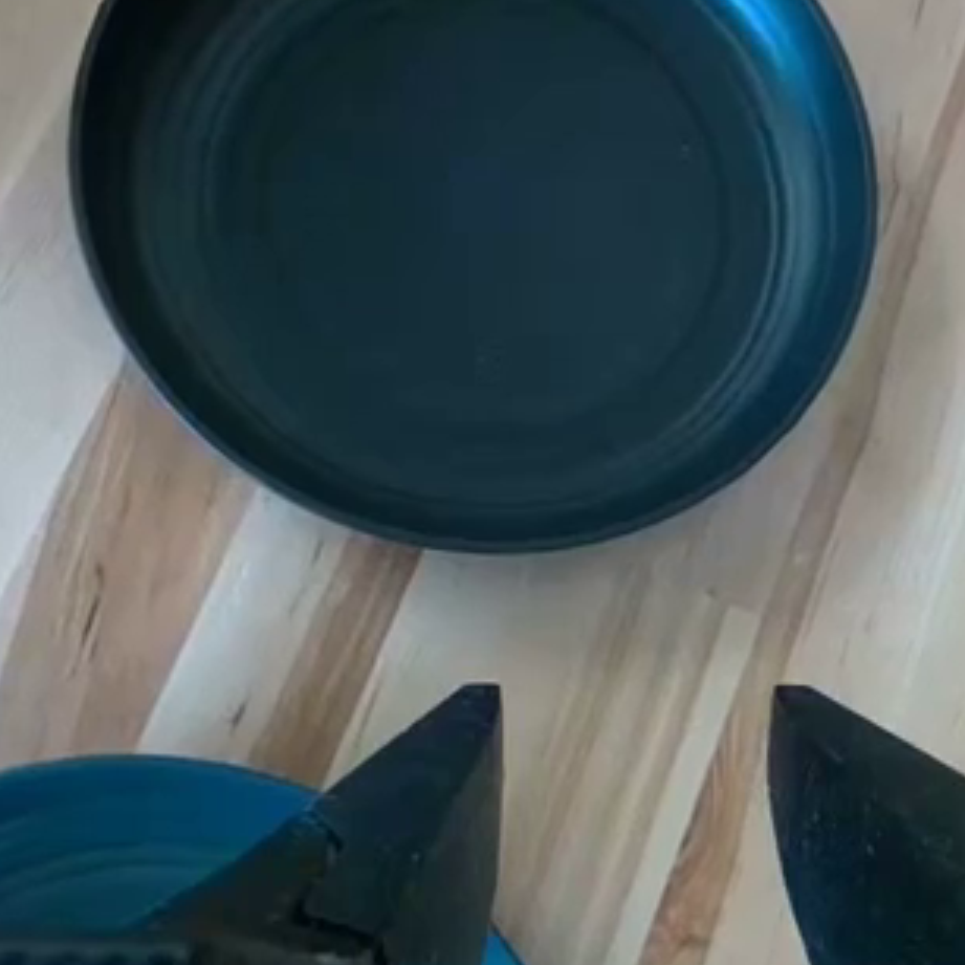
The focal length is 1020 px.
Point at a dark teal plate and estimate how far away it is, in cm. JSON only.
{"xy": [58, 847], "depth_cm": 22.0}
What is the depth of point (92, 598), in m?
0.25
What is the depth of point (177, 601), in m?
0.25
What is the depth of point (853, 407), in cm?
28.1
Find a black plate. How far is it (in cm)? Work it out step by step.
Location: (476, 205)
Edges: (92, 265), (869, 265)
Size in pixels = 869 - 92 = 777 px
True size ≈ 18.9 cm
Distance = focal length * true size / size in pixels = 1020 * 18.9 / 777 = 24.8 cm
